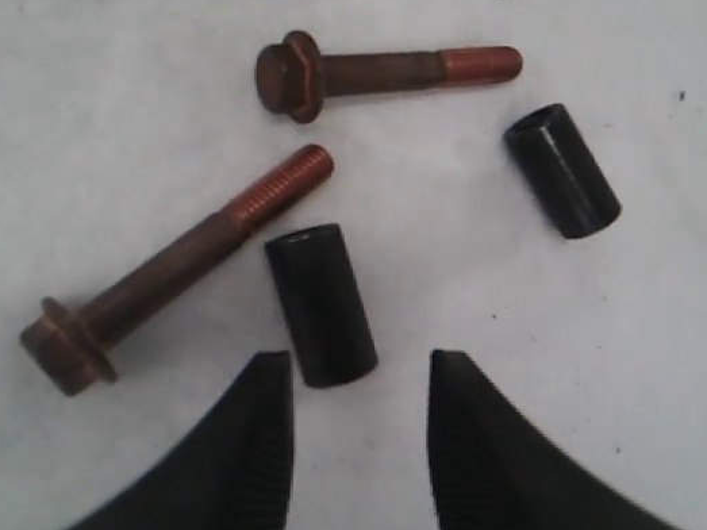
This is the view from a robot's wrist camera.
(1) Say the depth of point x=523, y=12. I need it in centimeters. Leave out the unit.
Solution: 18.1
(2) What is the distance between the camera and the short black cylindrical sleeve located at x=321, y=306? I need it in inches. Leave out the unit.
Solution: 5.6
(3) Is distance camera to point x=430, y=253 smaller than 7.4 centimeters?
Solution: No
